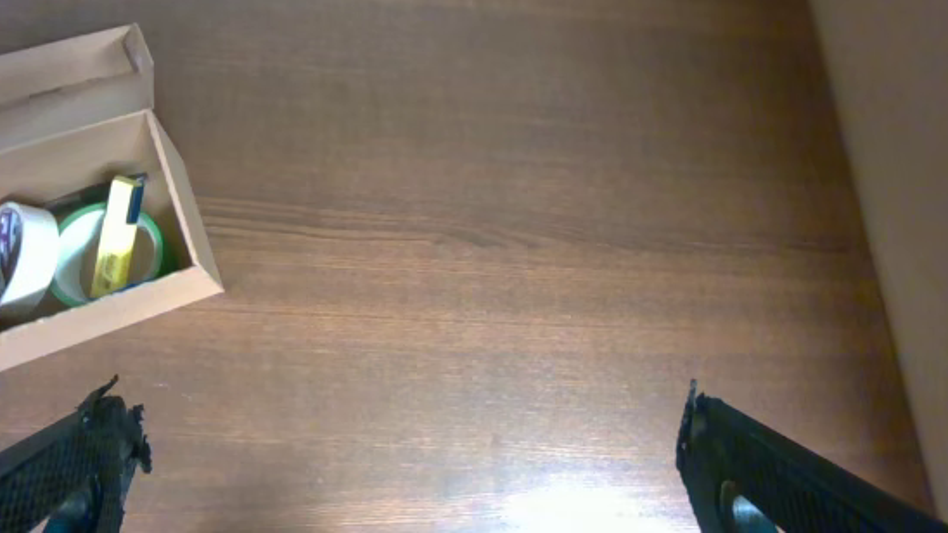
Fingertips to the pale tape roll near [14, 255], what's the distance in meters?
=> 0.443
